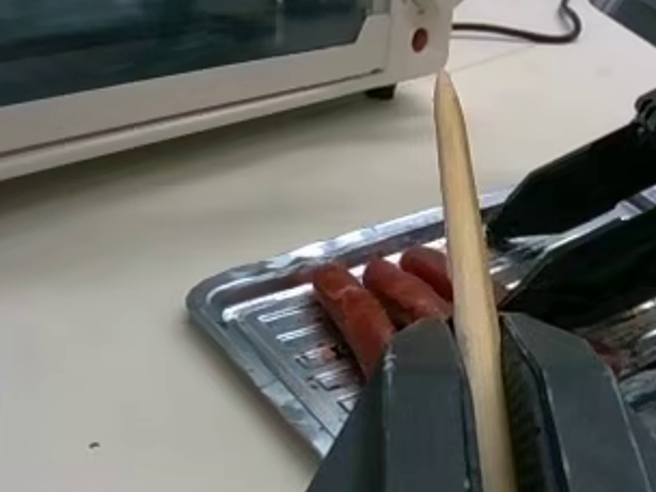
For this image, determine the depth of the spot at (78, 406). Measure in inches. ~10.0 inches
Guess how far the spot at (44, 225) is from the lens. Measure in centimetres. ~35.0 centimetres
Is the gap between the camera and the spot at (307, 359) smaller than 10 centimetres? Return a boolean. False
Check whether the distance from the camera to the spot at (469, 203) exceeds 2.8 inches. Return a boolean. True
